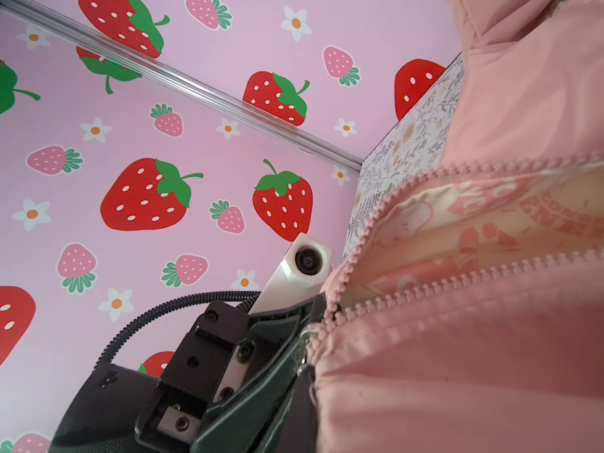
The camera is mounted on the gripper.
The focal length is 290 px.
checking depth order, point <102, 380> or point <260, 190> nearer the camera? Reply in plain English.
Should be point <102, 380>.
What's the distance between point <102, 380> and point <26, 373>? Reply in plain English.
Close to 54.0 cm.
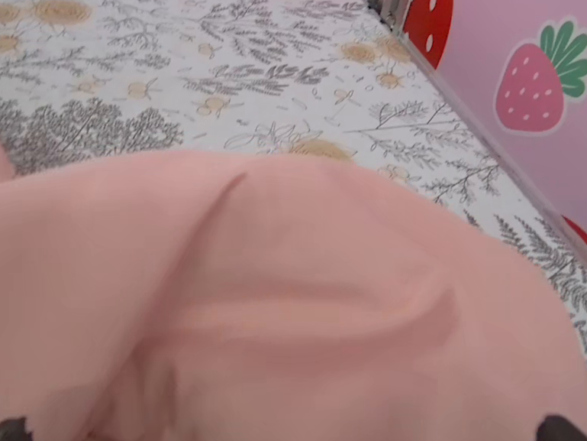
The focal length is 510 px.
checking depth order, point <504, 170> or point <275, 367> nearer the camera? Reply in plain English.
Should be point <275, 367>.
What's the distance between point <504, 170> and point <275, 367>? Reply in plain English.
Close to 22.3 cm.
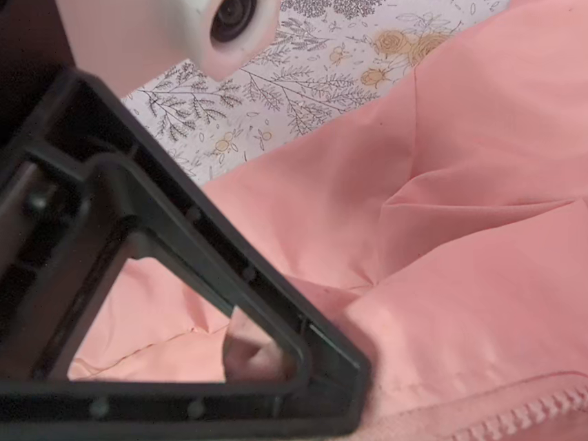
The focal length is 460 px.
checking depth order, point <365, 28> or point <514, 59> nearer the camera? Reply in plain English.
Should be point <514, 59>.
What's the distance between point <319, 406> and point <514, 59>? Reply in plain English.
Close to 31.2 cm.
